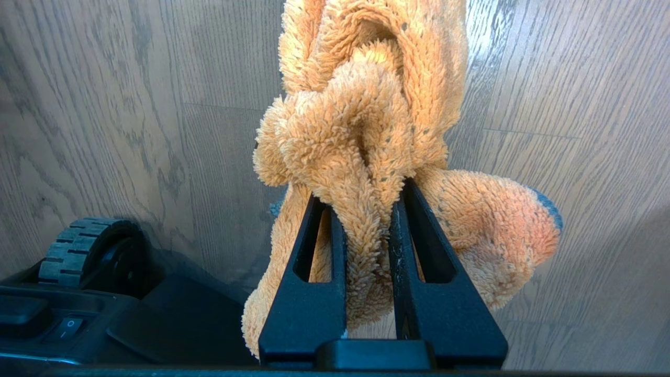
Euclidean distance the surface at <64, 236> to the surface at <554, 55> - 63.3 cm.
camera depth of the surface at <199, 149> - 45.3 cm.
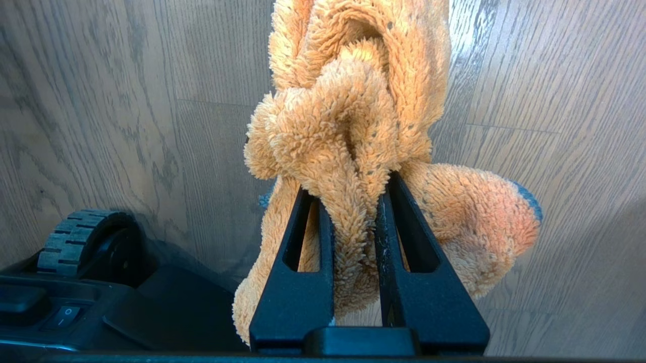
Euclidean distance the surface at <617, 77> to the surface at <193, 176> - 57.7 cm.
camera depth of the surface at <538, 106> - 41.9 cm.
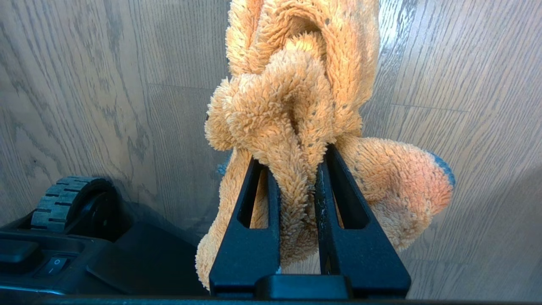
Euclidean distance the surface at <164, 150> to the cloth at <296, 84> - 43.8 cm.
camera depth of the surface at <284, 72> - 8.4 cm.
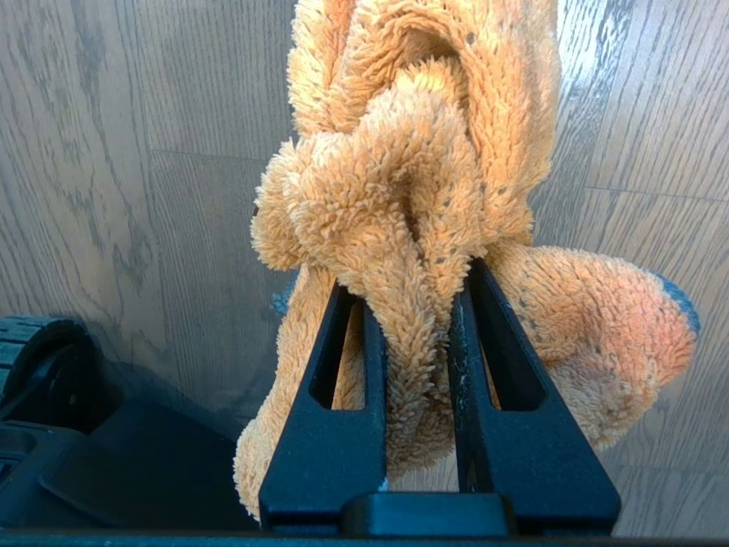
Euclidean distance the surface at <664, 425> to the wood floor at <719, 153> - 29.8 cm.
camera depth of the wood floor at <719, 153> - 41.0 cm.
